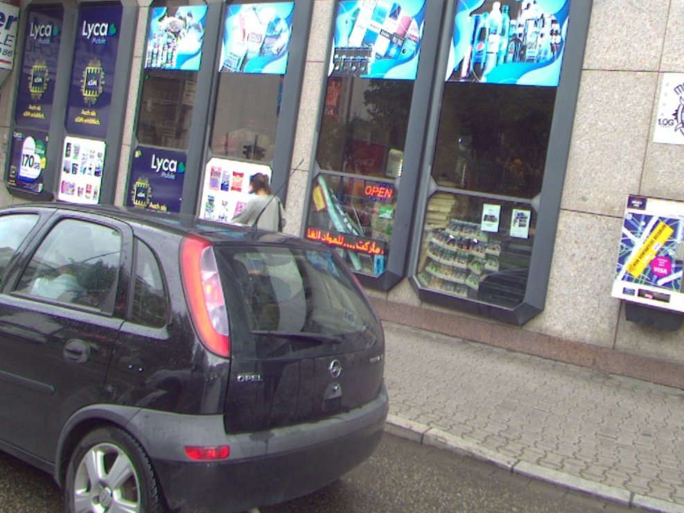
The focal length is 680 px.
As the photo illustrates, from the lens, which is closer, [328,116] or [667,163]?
[667,163]

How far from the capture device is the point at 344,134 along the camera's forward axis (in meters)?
9.84

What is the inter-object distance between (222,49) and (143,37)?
7.50 feet

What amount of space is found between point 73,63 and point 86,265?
10818 mm

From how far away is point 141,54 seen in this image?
39.7ft

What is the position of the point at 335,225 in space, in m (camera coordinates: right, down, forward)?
(-0.08, -0.41, 9.35)

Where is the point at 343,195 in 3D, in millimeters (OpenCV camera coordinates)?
(32, -792, 9282)

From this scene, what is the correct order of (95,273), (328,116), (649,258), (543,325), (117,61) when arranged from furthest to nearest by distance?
1. (117,61)
2. (328,116)
3. (543,325)
4. (649,258)
5. (95,273)

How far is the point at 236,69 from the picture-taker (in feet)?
34.2

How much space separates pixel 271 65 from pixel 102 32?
4.37 meters

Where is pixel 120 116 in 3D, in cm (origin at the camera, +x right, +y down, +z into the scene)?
(-390, -239, 1223)

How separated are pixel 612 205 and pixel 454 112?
235 cm

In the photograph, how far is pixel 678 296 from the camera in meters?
6.48

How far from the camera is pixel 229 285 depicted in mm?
2917

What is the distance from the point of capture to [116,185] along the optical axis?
12358mm

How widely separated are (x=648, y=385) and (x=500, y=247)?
6.98 feet

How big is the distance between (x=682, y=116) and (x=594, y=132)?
2.92ft

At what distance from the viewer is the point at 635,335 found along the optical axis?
700cm

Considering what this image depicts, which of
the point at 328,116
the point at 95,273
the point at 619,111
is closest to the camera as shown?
the point at 95,273

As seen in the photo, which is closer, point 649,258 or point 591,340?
point 649,258

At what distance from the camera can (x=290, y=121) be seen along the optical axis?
384 inches

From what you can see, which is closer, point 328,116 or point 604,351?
point 604,351

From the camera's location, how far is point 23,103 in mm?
14081
